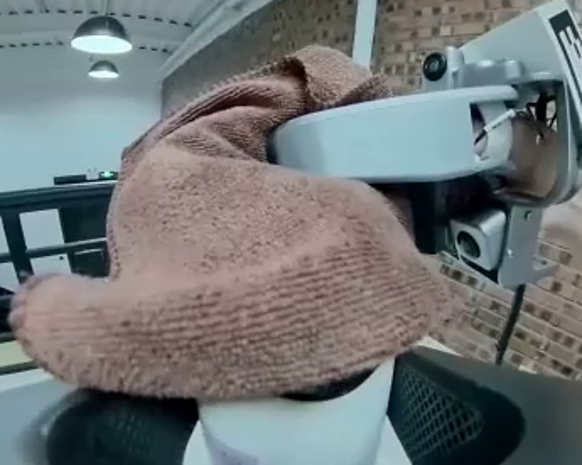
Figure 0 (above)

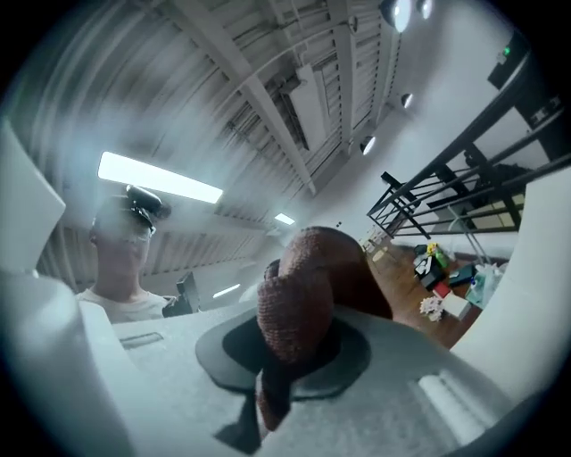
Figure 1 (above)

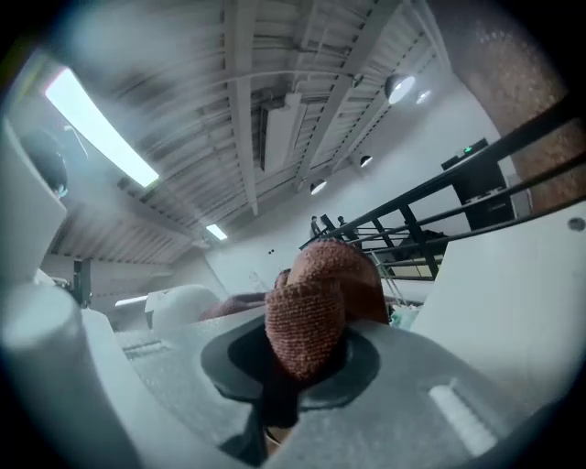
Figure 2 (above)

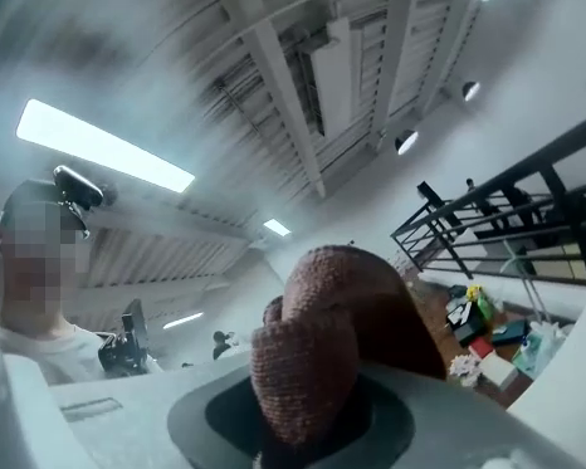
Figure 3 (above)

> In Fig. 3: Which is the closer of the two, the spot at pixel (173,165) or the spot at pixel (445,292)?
the spot at pixel (173,165)
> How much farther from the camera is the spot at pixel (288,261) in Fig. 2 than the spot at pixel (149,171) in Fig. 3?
3.57 m
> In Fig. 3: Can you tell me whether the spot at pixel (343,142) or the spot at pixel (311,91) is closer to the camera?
the spot at pixel (311,91)
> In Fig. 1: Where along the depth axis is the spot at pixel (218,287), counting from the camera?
4.22 m
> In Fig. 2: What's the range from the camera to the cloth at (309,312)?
0.06 m
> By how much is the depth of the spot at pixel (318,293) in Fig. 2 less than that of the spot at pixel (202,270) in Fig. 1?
3.06 m
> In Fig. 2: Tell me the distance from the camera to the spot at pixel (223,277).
4.07 m
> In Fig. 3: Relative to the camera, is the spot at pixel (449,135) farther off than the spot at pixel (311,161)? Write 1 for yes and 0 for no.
1
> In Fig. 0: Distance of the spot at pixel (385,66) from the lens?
1.13 m
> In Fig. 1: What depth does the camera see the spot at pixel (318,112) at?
1.78 m
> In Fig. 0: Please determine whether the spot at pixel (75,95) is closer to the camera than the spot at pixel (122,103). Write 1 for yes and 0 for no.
1
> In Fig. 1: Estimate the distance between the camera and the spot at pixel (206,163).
1.57 m
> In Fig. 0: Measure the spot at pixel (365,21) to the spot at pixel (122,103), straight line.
5.55 m
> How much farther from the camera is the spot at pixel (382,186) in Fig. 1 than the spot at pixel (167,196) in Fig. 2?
1.99 m
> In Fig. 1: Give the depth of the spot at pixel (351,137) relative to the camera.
3.26 m
